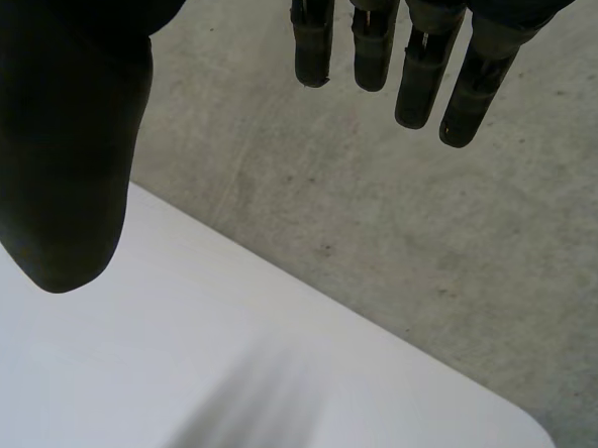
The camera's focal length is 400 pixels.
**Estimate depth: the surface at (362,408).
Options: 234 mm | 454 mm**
454 mm

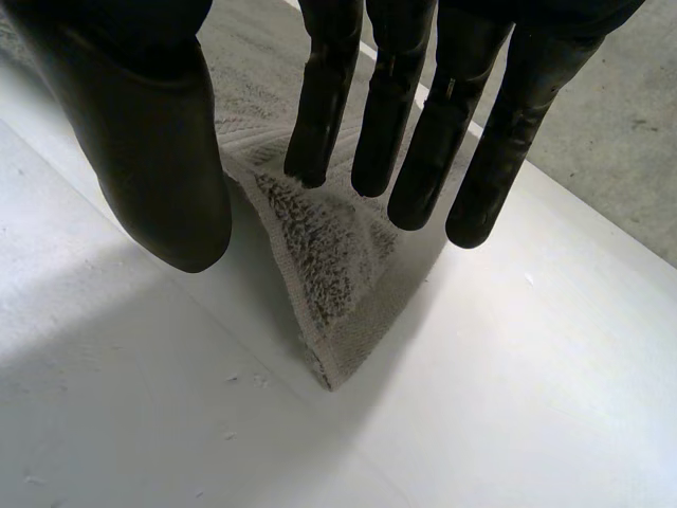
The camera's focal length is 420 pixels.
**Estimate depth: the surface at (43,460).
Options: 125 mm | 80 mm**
80 mm

